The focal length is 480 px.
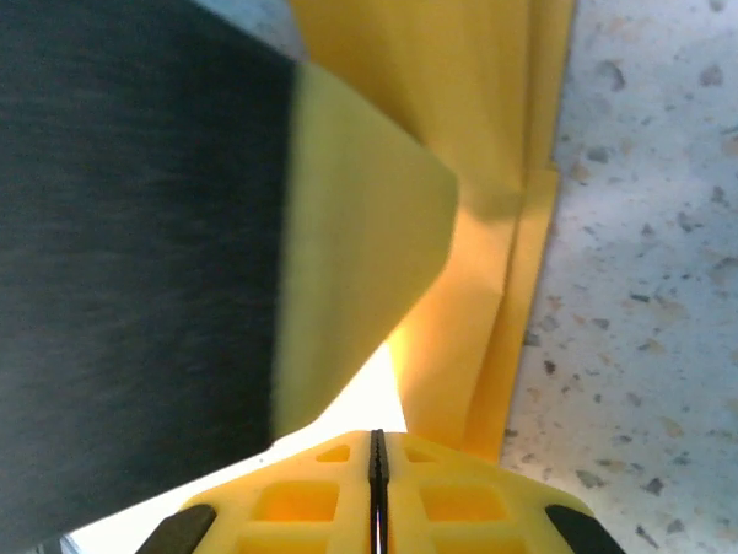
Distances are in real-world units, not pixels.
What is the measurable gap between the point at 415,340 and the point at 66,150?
71 mm

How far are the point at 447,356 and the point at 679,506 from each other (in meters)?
0.04

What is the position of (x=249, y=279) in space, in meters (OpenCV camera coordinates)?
(-0.010, 0.000, 0.041)

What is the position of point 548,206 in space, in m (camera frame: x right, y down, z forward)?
(0.028, -0.011, 0.074)

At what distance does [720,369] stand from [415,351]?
0.160 ft

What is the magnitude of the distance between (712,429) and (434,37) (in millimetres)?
73

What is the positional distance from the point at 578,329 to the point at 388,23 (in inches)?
2.32

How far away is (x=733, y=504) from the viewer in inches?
2.77

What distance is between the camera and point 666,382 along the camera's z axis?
0.234 ft

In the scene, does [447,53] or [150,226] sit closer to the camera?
[150,226]

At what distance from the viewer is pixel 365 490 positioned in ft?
0.22

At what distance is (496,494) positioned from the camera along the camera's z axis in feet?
0.22

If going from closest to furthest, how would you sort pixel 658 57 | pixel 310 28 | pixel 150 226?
pixel 150 226 < pixel 658 57 < pixel 310 28

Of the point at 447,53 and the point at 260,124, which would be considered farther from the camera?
the point at 447,53

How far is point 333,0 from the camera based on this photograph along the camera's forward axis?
3.33 inches

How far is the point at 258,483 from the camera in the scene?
0.225 feet

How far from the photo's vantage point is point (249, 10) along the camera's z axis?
3.92 inches

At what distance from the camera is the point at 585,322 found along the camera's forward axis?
0.08m

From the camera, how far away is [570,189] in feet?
0.24

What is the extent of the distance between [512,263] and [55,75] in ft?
0.22

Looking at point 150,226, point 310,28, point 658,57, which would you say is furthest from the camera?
point 310,28

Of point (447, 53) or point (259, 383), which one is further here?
point (447, 53)

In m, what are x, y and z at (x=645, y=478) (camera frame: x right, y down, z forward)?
(0.045, 0.033, 0.077)
